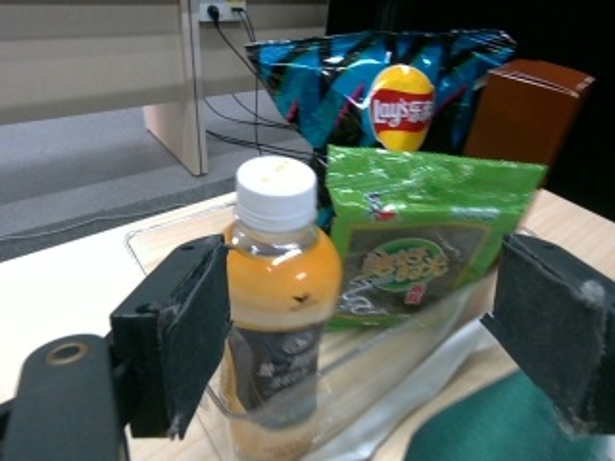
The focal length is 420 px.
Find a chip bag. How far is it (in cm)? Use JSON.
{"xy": [427, 206], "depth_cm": 22.4}
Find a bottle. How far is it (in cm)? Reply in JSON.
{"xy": [283, 262], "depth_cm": 16.1}
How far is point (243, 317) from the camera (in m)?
0.169
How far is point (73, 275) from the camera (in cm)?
33.6
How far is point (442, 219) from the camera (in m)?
0.230
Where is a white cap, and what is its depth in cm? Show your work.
Location: (275, 208)
Opposite edges: (237, 194), (316, 194)
Size in pixels = 316 - 237 = 79 px
Physical size ~ 2.9 cm
Distance from the camera = focal length * physical size / size in pixels = 420 * 2.9 / 79 = 15.4 cm
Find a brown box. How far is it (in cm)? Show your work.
Location: (535, 91)
Opposite edges: (479, 99), (568, 128)
Size in pixels = sqrt((568 - 479)**2 + (128 - 99)**2) = 94 px
Physical size ~ 5.1 cm
Distance from the camera = focal length * physical size / size in pixels = 420 * 5.1 / 94 = 22.8 cm
